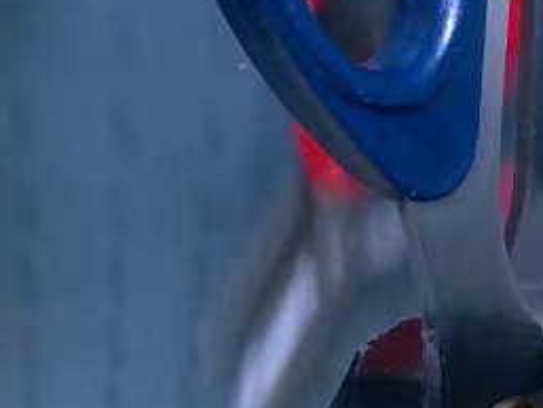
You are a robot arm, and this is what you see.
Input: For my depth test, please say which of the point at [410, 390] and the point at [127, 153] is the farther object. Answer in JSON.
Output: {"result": "point at [127, 153]"}
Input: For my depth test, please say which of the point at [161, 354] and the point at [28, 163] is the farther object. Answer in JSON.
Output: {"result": "point at [161, 354]"}
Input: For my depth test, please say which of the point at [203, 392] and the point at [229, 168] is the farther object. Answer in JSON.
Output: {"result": "point at [203, 392]"}
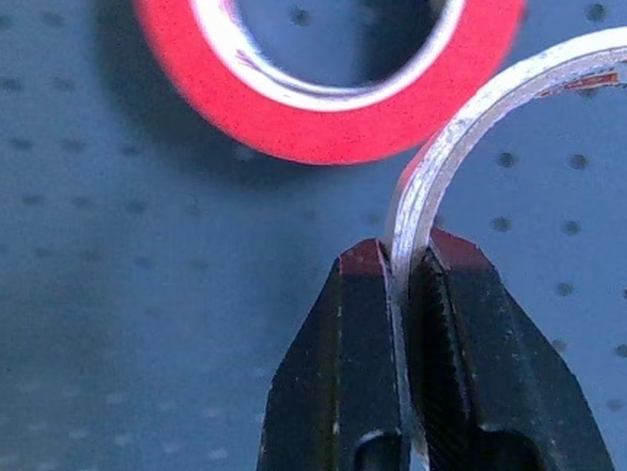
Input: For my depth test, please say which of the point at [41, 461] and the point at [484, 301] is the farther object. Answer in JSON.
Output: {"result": "point at [41, 461]"}
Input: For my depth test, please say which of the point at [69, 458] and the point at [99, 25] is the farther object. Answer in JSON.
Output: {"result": "point at [69, 458]"}
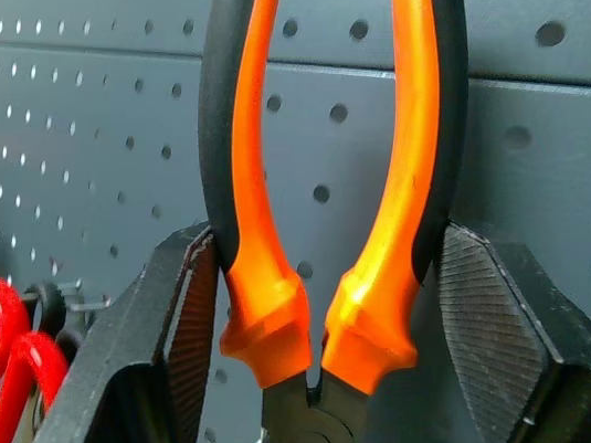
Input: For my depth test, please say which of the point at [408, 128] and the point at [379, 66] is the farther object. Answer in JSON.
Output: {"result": "point at [379, 66]"}
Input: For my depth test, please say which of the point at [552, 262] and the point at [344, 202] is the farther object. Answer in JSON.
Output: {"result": "point at [344, 202]"}
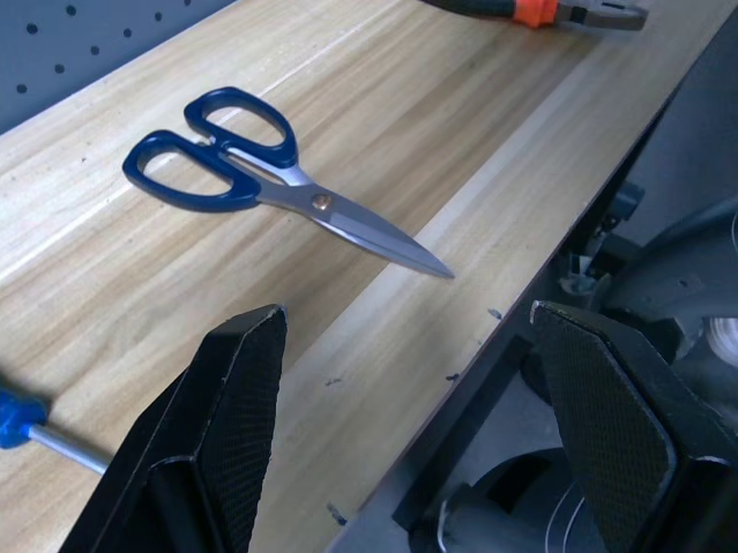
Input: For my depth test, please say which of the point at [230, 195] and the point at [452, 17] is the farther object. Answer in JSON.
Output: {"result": "point at [452, 17]"}
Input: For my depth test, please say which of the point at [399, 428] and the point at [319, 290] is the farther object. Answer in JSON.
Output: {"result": "point at [319, 290]"}
